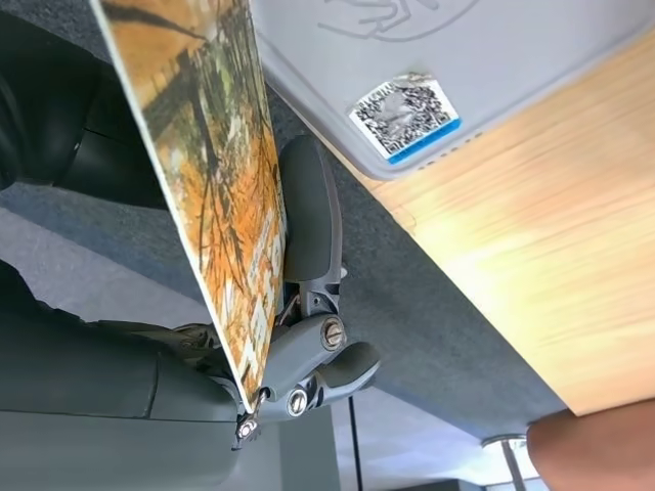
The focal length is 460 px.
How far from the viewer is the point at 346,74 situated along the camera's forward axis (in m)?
0.100

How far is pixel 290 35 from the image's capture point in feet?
0.304

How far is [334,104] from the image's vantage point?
4.14 inches

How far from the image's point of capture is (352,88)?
0.337 feet

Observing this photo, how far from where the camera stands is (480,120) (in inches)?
4.48
